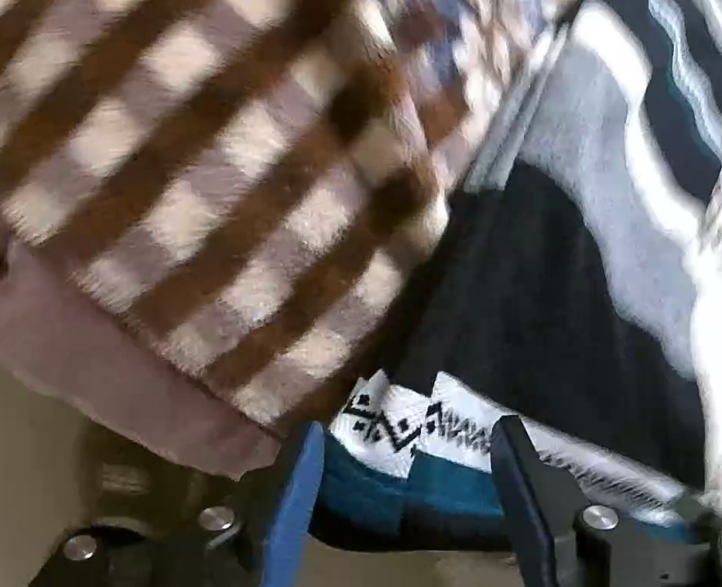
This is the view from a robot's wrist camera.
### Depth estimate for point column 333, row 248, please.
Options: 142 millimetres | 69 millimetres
142 millimetres

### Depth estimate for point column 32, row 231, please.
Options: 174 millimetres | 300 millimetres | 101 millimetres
101 millimetres

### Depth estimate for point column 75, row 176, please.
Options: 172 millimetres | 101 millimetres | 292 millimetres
101 millimetres

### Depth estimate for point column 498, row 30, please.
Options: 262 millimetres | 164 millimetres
164 millimetres

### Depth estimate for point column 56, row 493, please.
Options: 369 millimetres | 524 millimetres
524 millimetres

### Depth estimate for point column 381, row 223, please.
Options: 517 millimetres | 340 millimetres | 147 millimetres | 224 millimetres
147 millimetres

